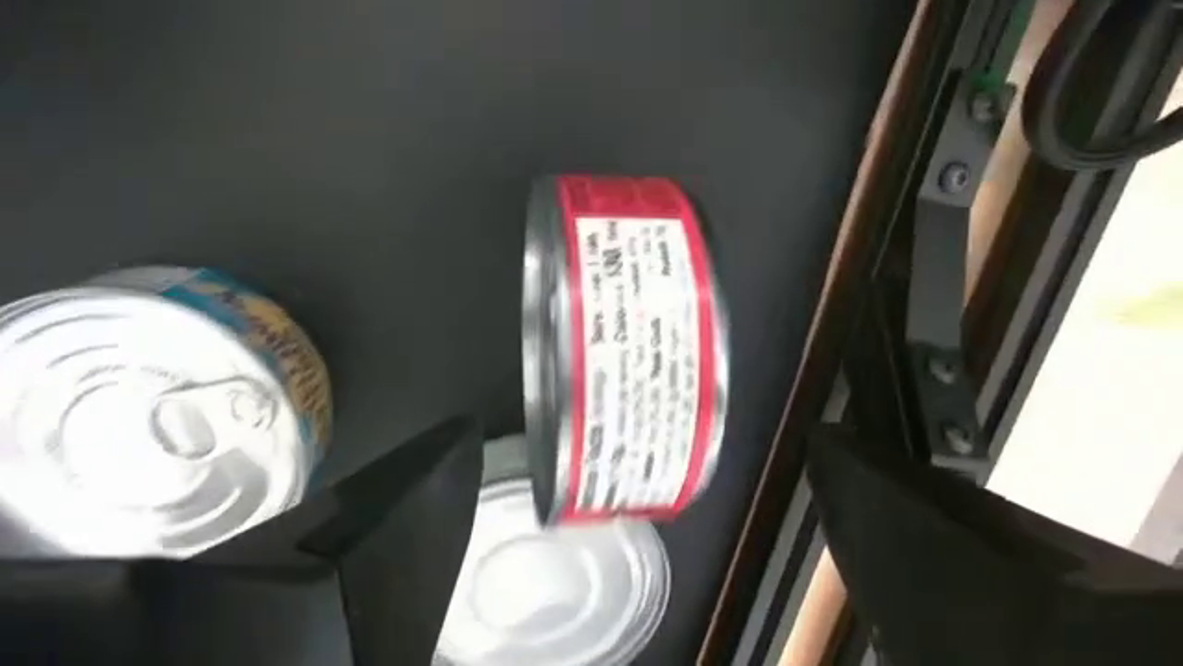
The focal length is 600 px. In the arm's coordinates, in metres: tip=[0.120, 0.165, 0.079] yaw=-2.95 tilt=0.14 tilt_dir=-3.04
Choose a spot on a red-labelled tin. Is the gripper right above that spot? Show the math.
Red-labelled tin: at (620, 352)
Going straight down, the gripper lands at: (649, 432)
Error right in the picture ≈ -0.005 m
Error up in the picture ≈ 0.015 m
Picture right, in the arm's axes = (cos(yaw), sin(yaw)) = (cos(-2.95), sin(-2.95)) = (-0.982, -0.190)
Picture up, in the arm's axes = (-sin(yaw), cos(yaw)) = (0.190, -0.982)
Move = error right × picture right + error up × picture up = -0.005 × (-0.982, -0.190) + 0.015 × (0.190, -0.982) = (0.008, -0.014) m
Target = tip + move = (0.120, 0.165) + (0.008, -0.014) = (0.128, 0.151) m
Distance to move = √(0.008² + (-0.014)²) = 0.016 m
Lined up (within 0.02 m)? 0.016 < 0.02, so yes
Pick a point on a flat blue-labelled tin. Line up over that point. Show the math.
Flat blue-labelled tin: at (159, 419)
Going straight down, the gripper lands at: (649, 432)
Error right in the picture ≈ -0.117 m
Error up in the picture ≈ -0.019 m, after correcting for the viewing angle (in raw pixels, the point is above the landing spot)
Picture right, in the arm's axes = (cos(yaw), sin(yaw)) = (cos(-2.95), sin(-2.95)) = (-0.982, -0.190)
Picture up, in the arm's axes = (-sin(yaw), cos(yaw)) = (0.190, -0.982)
Move = error right × picture right + error up × picture up = -0.117 × (-0.982, -0.190) + (-0.019) × (0.190, -0.982) = (0.111, 0.041) m
Target = tip + move = (0.120, 0.165) + (0.111, 0.041) = (0.231, 0.206) m
Distance to move = √(0.111² + 0.041²) = 0.118 m
Lined up to begin with (within 0.02 m)? 0.118 ≥ 0.02, so no
